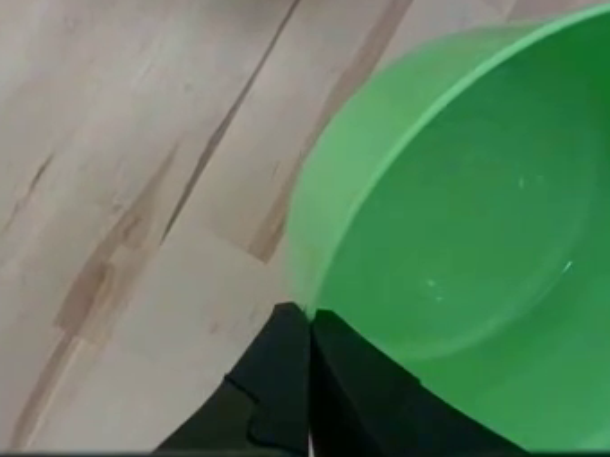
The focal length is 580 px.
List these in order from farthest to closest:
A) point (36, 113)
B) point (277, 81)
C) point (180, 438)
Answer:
point (277, 81) → point (36, 113) → point (180, 438)

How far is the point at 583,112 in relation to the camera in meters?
0.144

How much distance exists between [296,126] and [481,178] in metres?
0.120

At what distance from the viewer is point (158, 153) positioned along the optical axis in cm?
23.7

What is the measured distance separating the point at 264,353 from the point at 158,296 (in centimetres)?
16.4

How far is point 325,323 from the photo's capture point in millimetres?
99

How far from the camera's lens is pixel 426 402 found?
0.232 feet

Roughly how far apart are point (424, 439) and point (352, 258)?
0.080 meters

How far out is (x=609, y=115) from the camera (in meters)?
0.144

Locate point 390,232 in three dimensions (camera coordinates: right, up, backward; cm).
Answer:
(2.0, -0.1, -14.4)

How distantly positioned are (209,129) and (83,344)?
0.103 metres

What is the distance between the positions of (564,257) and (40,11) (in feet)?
0.681

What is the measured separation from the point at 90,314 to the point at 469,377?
0.151m

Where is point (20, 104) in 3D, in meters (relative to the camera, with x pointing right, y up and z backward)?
(-0.113, 0.049, -0.221)

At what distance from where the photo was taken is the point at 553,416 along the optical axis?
0.152 metres

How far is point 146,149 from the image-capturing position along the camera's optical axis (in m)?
0.236

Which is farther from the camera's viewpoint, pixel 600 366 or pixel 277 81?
pixel 277 81

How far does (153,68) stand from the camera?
236mm

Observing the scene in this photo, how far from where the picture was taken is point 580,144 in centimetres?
15.0

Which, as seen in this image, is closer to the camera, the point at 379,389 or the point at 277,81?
the point at 379,389

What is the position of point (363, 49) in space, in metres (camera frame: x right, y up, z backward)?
(0.025, 0.079, -0.261)

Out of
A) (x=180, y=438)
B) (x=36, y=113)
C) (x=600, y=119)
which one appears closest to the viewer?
(x=180, y=438)
